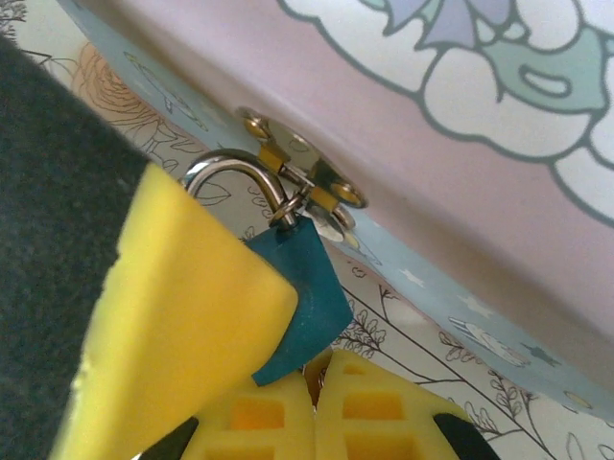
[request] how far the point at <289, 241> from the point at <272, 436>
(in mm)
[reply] 32
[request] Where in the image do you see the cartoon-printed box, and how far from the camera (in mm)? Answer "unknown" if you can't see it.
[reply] <432, 163>, 39 millimetres
